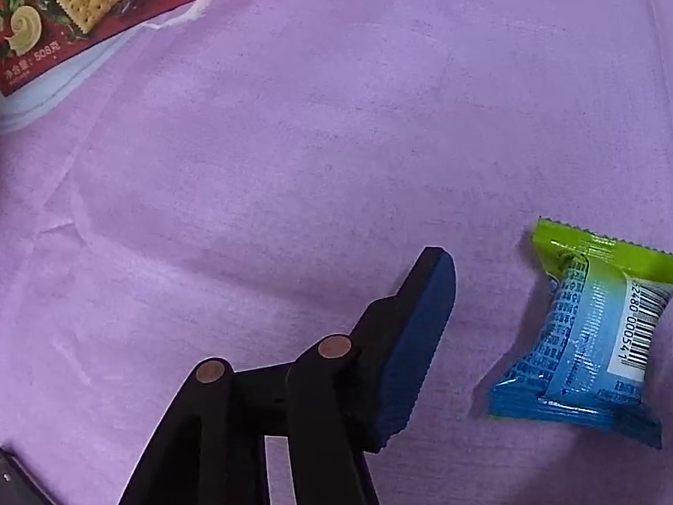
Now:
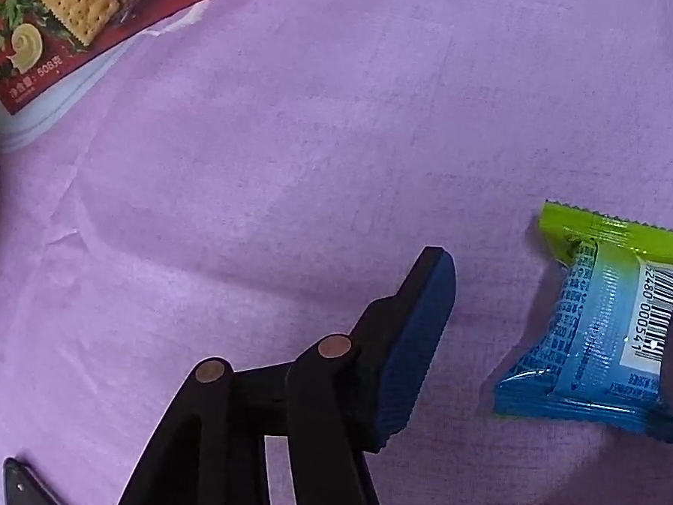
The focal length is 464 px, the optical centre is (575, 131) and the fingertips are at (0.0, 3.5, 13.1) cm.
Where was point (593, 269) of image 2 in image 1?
[584, 283]
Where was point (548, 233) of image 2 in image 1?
[540, 248]
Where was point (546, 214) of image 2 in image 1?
[539, 229]
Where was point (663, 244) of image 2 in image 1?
[648, 262]
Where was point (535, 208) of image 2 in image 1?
[527, 224]
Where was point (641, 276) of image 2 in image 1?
[628, 291]
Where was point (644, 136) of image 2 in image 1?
[632, 157]
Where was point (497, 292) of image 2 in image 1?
[490, 301]
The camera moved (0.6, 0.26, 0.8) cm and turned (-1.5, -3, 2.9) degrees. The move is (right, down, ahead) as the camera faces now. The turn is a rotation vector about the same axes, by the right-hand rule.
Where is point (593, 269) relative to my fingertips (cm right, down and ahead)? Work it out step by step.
Same point in image 1: (584, 283)
Lens distortion: small
With the camera's turn undone = (584, 283) rotated by (1.5, 3, -2.9) degrees = (616, 269)
Disparity in x = 616 − 593 = 23 px
Pixels from centre = 616 − 575 = 41 px
Depth = (focal length × move right − pixels from centre × move ahead) ÷ disparity = (464 × 0.6 − 41 × 0.8) ÷ 23 = (278.4 − 32.8) ÷ 23 = 245.6 ÷ 23 = 10.7 cm
Right of the camera = (x − centre x) × depth ÷ focal length = (593 − 575) × 10.7 ÷ 464 = 0.4 cm
Down from the camera = (y − centre y) × depth ÷ focal length = (269 − 131) × 10.7 ÷ 464 = 3.2 cm
From the fingertips = (right, down, depth) − fingertips = (0.4, 3.2, 10.7) − (0.0, 3.5, 13.1) = (0.4, -0.3, -2.4) cm
Between the fingers? yes
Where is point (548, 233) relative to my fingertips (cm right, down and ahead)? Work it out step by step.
Same point in image 1: (540, 248)
Lens distortion: small
With the camera's turn undone = (540, 248) rotated by (1.5, 3, -2.9) degrees = (570, 236)
Disparity in x = 570 − 548 = 22 px
Pixels from centre = 570 − 575 = -5 px
Depth = (focal length × move right − pixels from centre × move ahead) ÷ disparity = (464 × 0.6 − (-5) × 0.8) ÷ 22 = (278.4 − (-4)) ÷ 22 = 282.4 ÷ 22 = 12.8 cm
Right of the camera = (x − centre x) × depth ÷ focal length = (548 − 575) × 12.8 ÷ 464 = -0.7 cm
Down from the camera = (y − centre y) × depth ÷ focal length = (233 − 131) × 12.8 ÷ 464 = 2.8 cm
From the fingertips = (right, down, depth) − fingertips = (-0.7, 2.8, 12.8) − (0.0, 3.5, 13.1) = (-0.7, -0.7, -0.3) cm
Between the fingers? yes
